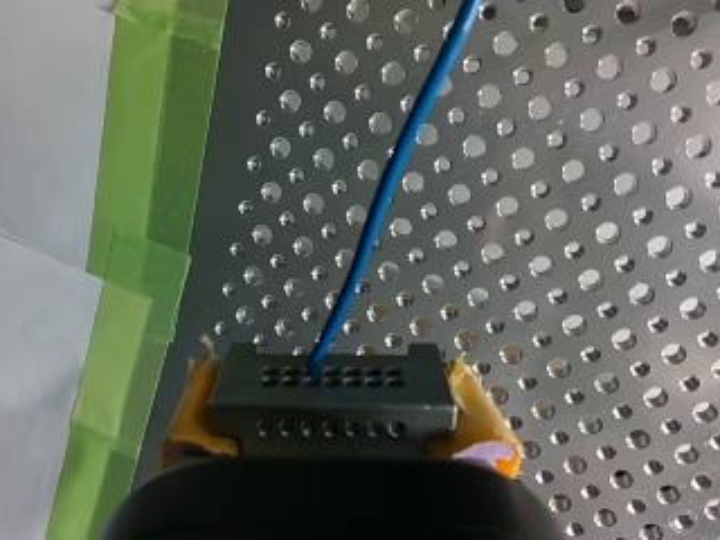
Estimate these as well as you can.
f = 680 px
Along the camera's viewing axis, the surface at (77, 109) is 0.310m out.
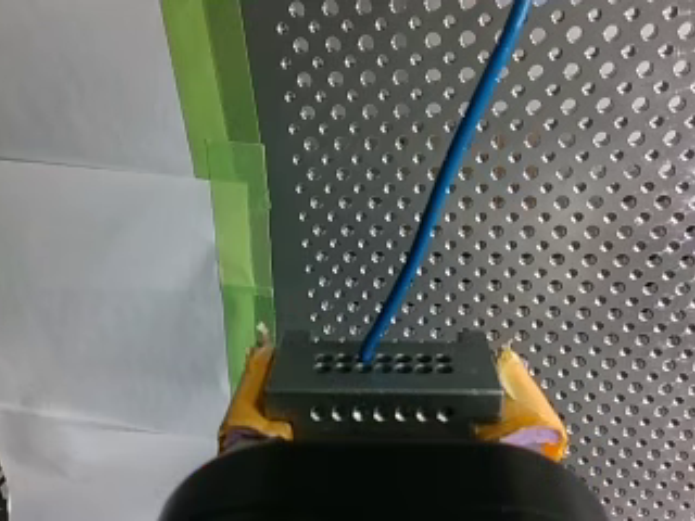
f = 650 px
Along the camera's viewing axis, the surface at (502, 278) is 0.444m out.
